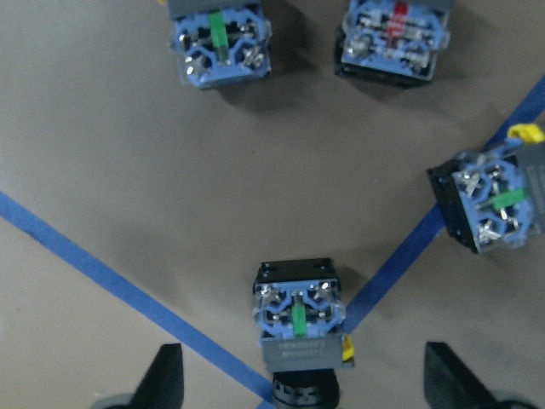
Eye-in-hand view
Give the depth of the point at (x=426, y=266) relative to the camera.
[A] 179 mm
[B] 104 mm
A
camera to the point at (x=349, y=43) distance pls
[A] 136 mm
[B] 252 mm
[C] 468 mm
A
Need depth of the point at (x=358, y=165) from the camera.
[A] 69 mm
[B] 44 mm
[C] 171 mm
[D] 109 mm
C
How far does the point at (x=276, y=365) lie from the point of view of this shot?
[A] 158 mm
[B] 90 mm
A
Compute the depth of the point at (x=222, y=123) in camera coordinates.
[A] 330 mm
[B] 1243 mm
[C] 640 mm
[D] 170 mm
D
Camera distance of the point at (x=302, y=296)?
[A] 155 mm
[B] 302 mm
A
